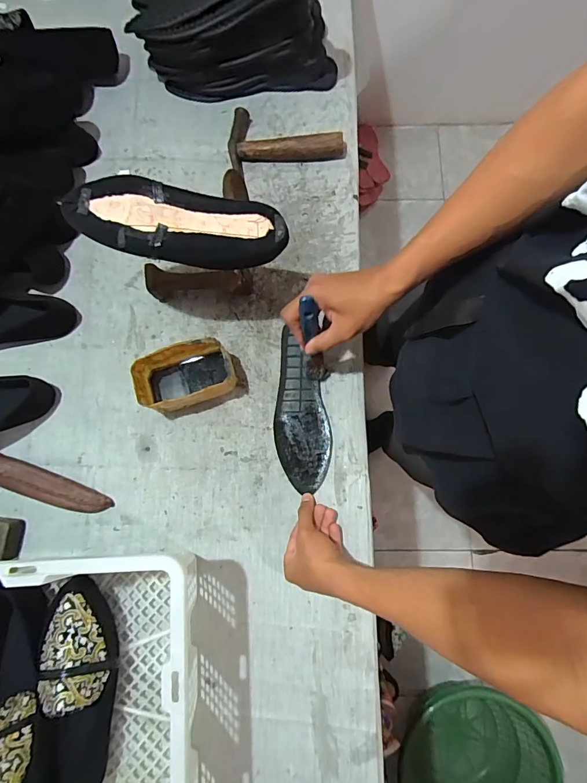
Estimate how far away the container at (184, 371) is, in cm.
56.3
